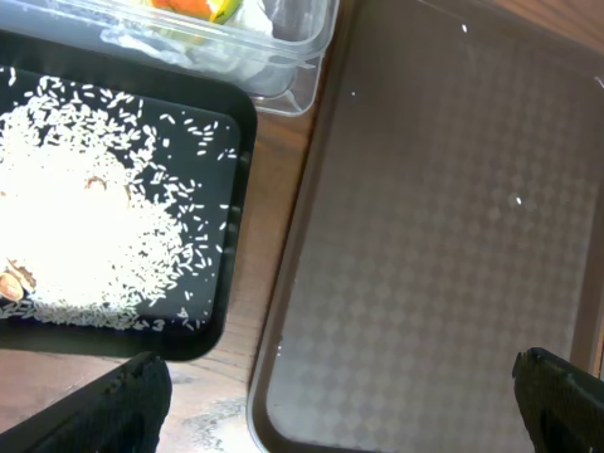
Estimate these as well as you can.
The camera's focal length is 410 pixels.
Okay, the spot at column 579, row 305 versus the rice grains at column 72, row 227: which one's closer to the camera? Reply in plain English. The rice grains at column 72, row 227 is the nearer one.
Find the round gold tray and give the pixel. I can't tell, because I don't see any round gold tray.
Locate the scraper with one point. I don't see a scraper.
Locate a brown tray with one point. column 462, row 227
